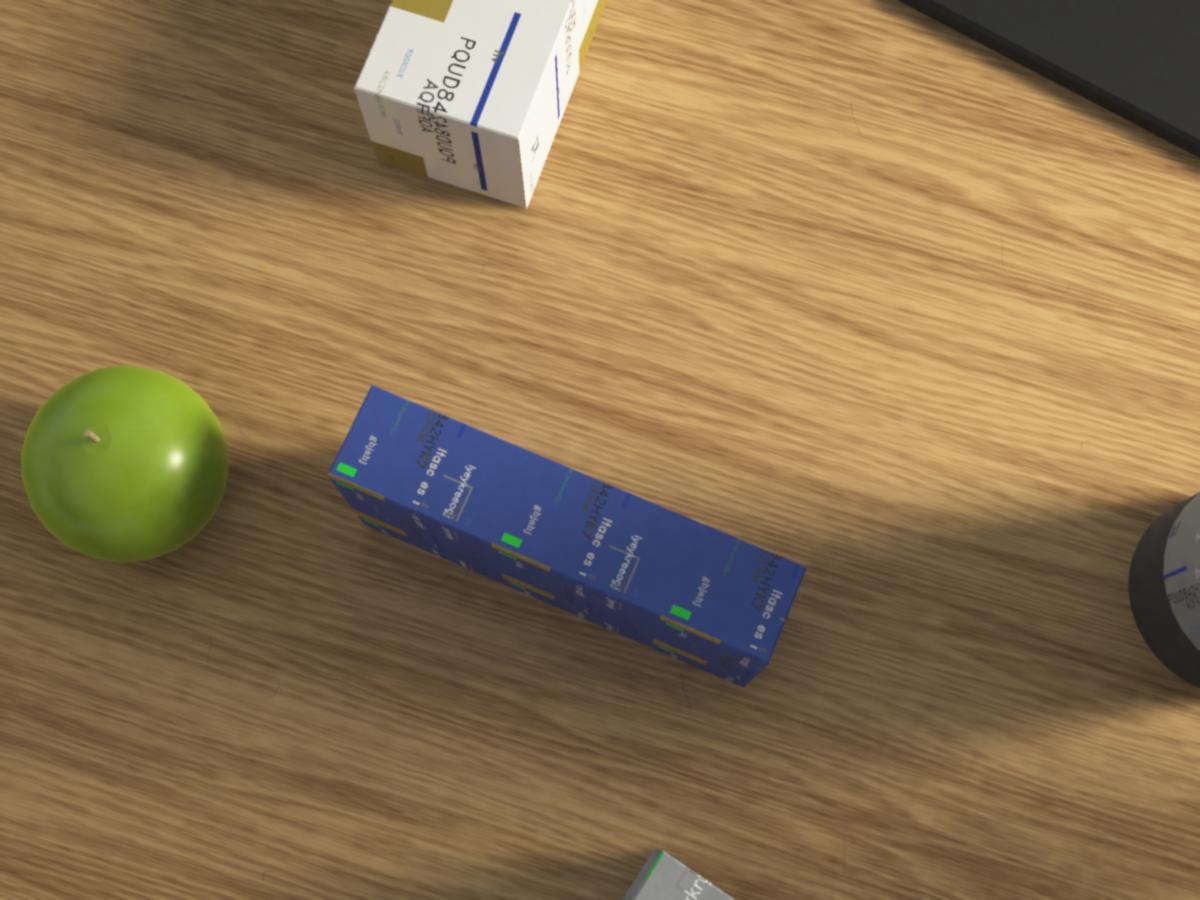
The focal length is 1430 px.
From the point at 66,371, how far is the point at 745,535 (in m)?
0.312

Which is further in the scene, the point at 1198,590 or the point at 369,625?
the point at 369,625

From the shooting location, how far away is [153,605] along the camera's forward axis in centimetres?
61.5

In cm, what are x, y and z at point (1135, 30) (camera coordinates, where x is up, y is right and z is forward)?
(19.8, 25.3, 67.5)

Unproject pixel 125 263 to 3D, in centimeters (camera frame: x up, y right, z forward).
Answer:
(8.5, -21.7, 65.5)

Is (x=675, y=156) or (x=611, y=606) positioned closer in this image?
(x=611, y=606)

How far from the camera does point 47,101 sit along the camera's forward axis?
0.676m

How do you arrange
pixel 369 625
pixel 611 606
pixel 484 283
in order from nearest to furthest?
pixel 611 606
pixel 369 625
pixel 484 283

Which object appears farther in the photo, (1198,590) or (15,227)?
(15,227)

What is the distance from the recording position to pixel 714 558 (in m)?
0.529

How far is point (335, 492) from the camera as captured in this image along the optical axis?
2.060 feet

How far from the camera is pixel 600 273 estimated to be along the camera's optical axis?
0.655 m

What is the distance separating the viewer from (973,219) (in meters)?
0.662

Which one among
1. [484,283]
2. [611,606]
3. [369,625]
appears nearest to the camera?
[611,606]

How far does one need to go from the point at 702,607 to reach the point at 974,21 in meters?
0.332

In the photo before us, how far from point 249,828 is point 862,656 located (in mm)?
267

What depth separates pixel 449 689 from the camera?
60.6cm

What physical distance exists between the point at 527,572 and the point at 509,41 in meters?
0.227

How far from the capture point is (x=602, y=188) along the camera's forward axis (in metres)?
0.666

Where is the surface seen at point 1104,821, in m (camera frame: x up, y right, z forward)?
(-0.154, 0.209, 0.593)

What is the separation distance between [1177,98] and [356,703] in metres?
0.464

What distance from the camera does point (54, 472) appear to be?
1.828 ft

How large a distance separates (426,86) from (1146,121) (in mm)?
334
